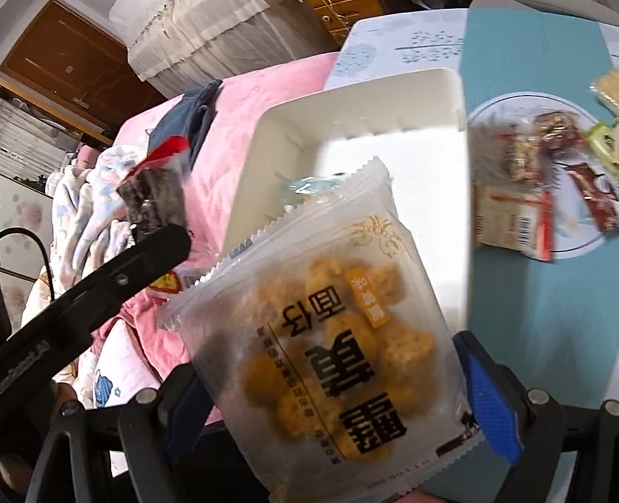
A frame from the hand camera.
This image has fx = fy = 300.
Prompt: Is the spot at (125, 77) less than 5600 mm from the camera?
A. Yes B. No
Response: A

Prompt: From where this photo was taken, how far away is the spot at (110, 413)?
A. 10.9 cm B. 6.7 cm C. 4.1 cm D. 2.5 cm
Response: B

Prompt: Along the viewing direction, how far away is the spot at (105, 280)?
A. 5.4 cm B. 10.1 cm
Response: B

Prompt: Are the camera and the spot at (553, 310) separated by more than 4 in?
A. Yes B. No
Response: A

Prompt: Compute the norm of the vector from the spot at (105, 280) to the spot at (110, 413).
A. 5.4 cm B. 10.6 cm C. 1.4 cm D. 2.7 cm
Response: A

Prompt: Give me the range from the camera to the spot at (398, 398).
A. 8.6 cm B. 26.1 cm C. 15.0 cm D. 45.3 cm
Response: A

